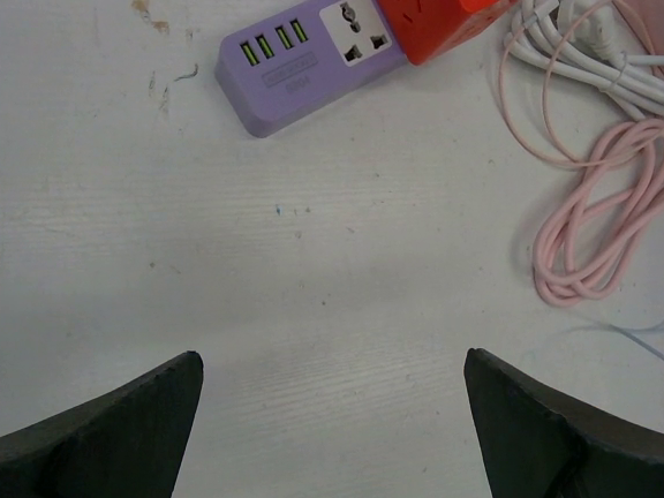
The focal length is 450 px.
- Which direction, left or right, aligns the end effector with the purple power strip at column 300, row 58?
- Easy: left.
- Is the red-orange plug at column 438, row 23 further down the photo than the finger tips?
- No.
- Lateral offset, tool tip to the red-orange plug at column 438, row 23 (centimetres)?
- Something like 5.0 centimetres to the right.
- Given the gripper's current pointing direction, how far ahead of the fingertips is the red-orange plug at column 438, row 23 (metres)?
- Something like 0.168 metres.
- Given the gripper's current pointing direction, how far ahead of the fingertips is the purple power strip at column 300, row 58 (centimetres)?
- 16.9 centimetres or so.
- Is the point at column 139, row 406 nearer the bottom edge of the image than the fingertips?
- Yes.
